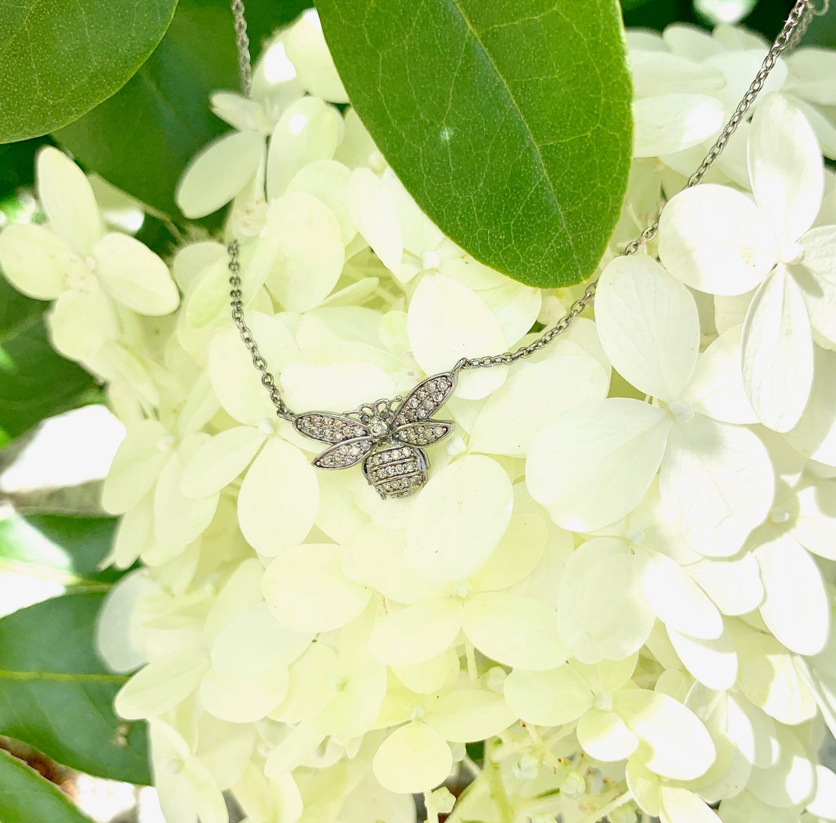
For a 20 mm opening, is the white hydrangea flower at 656,432 narrow enough? -> No
How long is the hydrangea petal at 777,352 in actual size? Report lengths in millimeters. -> About 16 mm.
